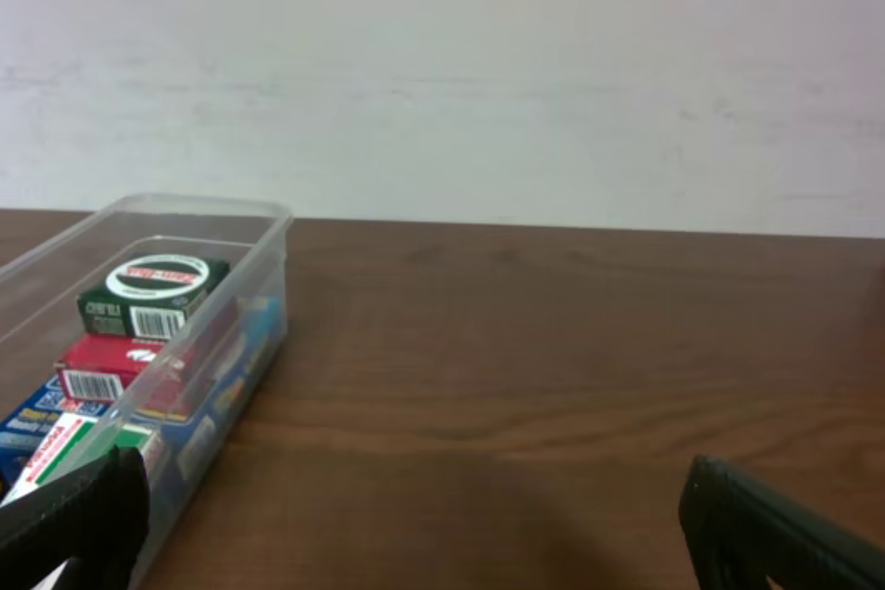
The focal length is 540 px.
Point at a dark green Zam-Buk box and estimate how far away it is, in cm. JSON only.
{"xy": [142, 302], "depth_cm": 28.7}
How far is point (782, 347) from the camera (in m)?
0.426
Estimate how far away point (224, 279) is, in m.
0.302
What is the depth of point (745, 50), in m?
0.519
